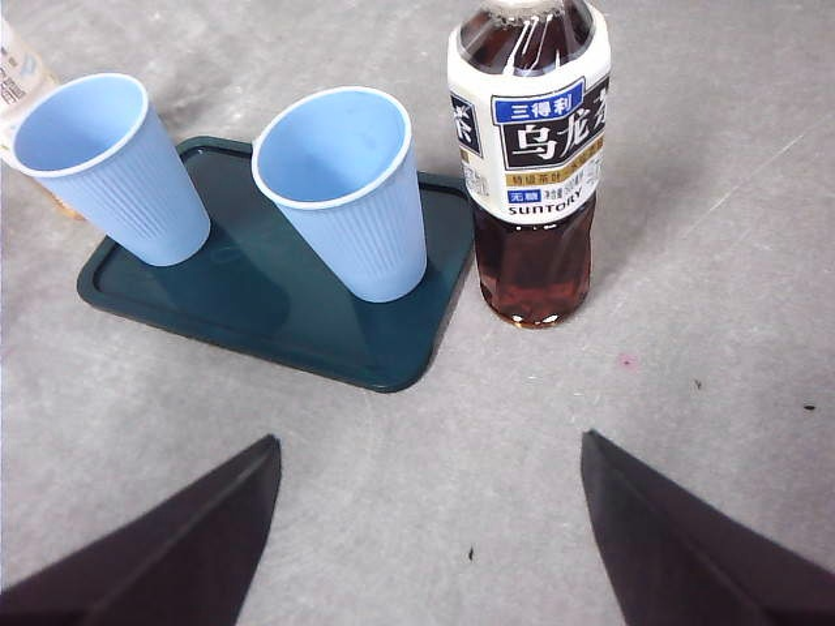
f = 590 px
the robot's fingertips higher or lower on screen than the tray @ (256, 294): lower
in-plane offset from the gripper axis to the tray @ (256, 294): 11.3 centimetres left, then 5.7 centimetres down
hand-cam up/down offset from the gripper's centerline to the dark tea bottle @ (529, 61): 7.8 centimetres up
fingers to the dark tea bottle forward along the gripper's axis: 10.9 centimetres
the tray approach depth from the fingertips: 26.0 centimetres
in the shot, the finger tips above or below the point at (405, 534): above
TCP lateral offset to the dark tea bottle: 3.3 centimetres right
